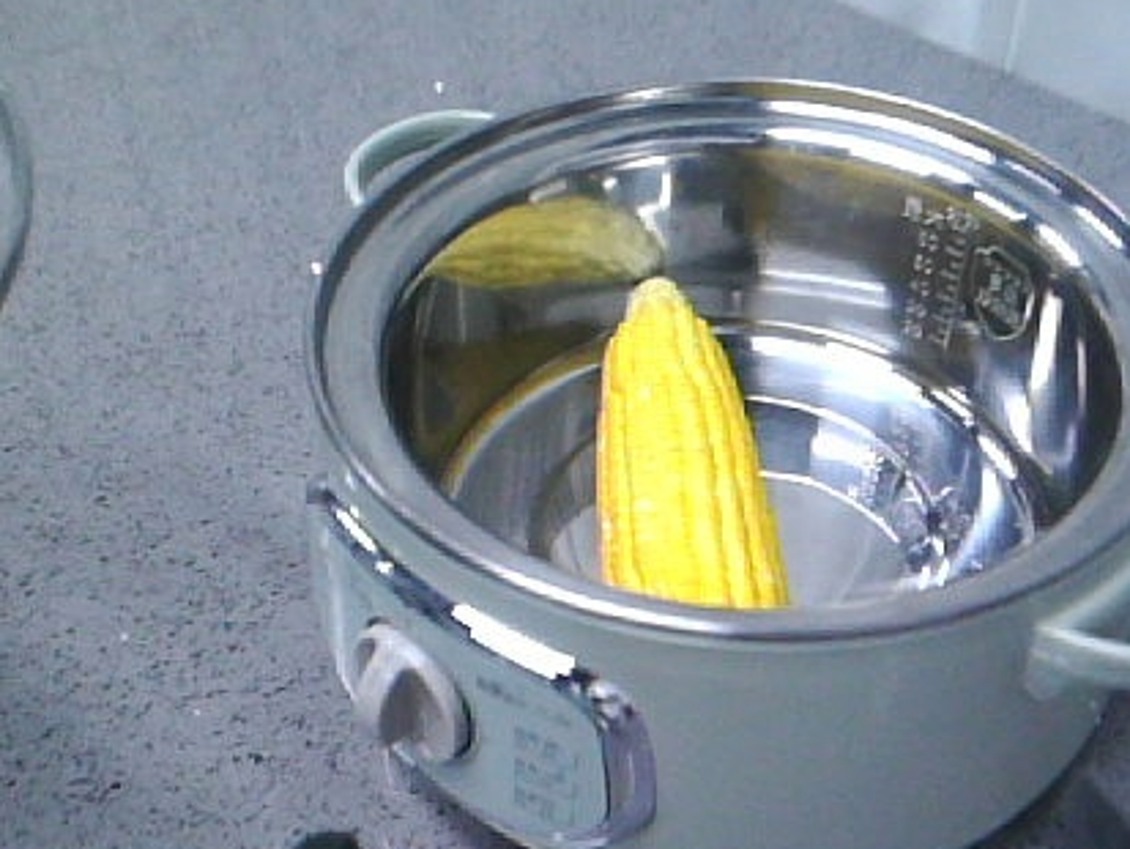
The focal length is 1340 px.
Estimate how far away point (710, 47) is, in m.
0.75
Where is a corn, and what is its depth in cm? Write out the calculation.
Pixel: (685, 513)
Edge pixels: (598, 451), (754, 438)
Size in the image = √((754 - 598)² + (451 - 438)²) = 157 px
Actual size ≈ 4.6 cm
Distance from the camera = focal length × actual size / size in the image = 1340 × 4.6 / 157 = 39.3 cm
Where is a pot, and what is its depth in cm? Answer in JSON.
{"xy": [958, 343], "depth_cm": 44.5}
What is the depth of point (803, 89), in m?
0.44
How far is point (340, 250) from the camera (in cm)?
37.2
